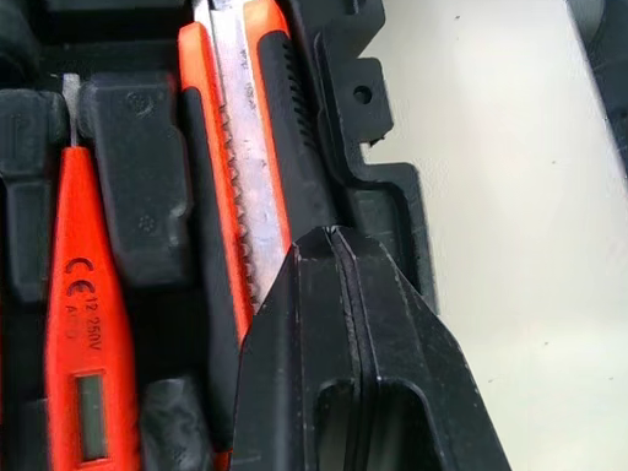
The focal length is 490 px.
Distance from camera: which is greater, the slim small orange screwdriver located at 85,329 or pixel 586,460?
pixel 586,460
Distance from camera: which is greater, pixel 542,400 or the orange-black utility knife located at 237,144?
pixel 542,400
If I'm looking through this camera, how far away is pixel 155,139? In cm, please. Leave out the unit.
10.6
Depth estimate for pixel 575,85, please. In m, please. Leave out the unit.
0.164
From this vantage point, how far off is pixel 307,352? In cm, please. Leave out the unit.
6.2
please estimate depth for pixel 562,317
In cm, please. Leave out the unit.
14.7
